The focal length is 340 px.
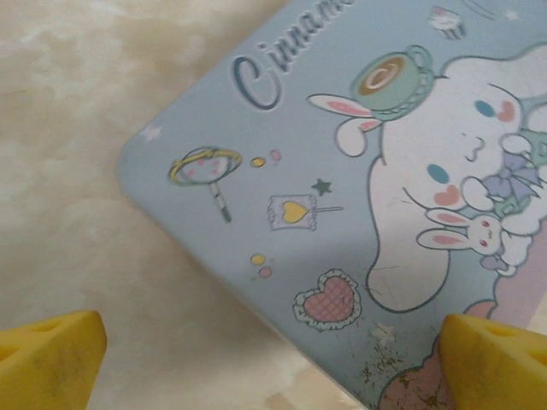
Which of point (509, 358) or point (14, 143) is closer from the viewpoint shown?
point (509, 358)

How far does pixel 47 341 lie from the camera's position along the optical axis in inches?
2.86

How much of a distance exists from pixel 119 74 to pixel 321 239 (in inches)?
6.69

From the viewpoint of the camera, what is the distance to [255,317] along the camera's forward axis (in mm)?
163

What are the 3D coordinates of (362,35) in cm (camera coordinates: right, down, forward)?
(3.5, -6.4, 12.3)

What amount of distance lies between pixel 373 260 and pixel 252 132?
0.054 m

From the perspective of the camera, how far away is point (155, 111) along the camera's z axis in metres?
0.194

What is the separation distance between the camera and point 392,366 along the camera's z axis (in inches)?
3.58

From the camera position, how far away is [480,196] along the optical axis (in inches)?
4.17

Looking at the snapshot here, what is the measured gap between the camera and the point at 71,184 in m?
0.176

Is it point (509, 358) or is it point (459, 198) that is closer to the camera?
point (509, 358)

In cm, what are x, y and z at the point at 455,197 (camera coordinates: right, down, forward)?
(5.9, -0.3, 10.6)

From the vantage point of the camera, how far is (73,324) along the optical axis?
0.267ft

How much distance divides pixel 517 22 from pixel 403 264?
113 mm

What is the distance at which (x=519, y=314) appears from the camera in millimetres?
95

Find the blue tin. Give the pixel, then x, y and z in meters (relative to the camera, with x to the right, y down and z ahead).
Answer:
[342, 196], at (0.023, -0.003, 0.104)

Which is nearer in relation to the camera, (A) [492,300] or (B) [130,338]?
(A) [492,300]

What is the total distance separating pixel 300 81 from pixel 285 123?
0.017 m
